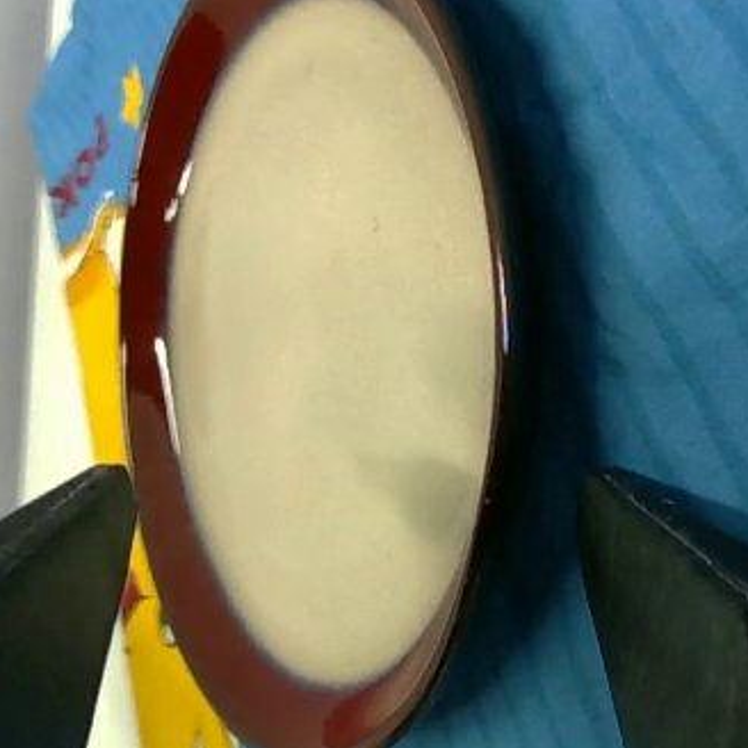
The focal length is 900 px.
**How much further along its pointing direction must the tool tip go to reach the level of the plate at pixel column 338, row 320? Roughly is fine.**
0.06m

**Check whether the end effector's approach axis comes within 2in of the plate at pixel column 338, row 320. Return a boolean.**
true

